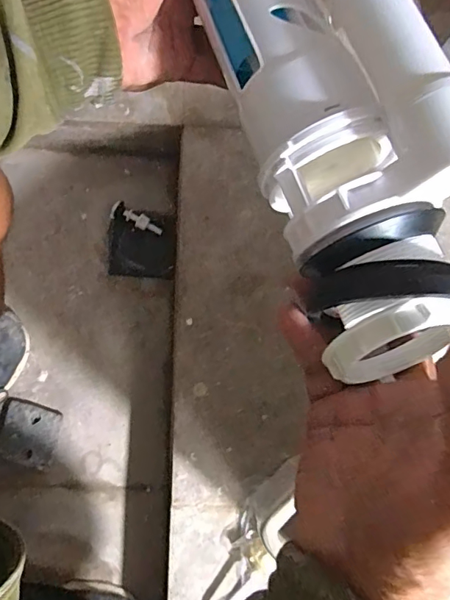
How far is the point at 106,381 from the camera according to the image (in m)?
0.70

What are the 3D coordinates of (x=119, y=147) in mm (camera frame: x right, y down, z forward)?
(-169, -241, 745)

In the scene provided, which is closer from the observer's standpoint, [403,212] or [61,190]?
[403,212]

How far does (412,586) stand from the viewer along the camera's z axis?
205 millimetres

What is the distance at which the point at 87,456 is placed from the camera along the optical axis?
2.194ft

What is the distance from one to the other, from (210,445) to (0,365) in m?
0.30

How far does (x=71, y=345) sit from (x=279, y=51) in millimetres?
538

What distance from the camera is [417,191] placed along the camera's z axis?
237 millimetres

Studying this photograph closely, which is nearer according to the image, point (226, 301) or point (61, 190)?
point (226, 301)

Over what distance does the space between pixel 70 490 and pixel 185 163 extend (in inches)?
18.91

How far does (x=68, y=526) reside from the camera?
0.65m

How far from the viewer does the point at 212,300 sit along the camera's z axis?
64.5cm

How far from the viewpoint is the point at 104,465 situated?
671mm

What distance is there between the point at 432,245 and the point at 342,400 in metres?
0.09

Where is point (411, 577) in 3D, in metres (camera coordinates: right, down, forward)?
(0.070, 0.106, 0.204)

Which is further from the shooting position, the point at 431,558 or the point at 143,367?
the point at 143,367

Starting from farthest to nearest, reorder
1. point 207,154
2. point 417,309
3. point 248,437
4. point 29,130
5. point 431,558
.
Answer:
point 207,154 → point 248,437 → point 29,130 → point 417,309 → point 431,558

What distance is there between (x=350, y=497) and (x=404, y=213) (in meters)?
0.13

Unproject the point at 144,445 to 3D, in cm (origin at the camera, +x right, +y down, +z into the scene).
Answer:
(-11.7, 20.5, 69.4)

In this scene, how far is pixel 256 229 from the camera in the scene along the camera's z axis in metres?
0.66

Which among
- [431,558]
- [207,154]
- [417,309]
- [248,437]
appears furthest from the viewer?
[207,154]

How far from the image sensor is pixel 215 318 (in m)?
0.64

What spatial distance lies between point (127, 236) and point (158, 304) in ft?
0.38
